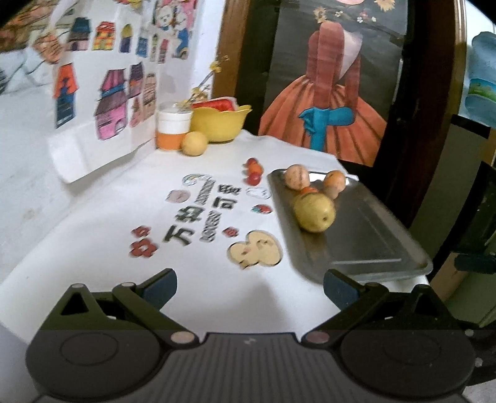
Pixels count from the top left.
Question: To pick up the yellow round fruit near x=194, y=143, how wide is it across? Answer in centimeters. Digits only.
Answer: 5.7

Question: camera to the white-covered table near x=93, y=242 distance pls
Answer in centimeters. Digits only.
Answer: 21.5

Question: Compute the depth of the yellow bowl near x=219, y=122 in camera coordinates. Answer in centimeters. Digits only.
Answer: 53.9

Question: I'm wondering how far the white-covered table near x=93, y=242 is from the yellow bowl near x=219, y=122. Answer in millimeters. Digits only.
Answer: 428

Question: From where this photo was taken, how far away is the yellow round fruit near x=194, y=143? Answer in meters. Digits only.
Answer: 0.473

